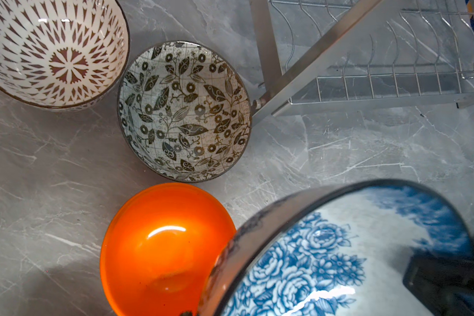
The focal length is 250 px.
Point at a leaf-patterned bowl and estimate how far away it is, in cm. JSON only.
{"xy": [183, 97], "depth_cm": 25.7}
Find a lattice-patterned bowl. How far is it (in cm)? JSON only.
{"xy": [47, 38], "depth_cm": 22.7}
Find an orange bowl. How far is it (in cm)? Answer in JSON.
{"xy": [170, 230], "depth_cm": 23.1}
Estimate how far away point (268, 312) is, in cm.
12.9
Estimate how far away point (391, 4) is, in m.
0.124
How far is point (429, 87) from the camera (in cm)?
38.0
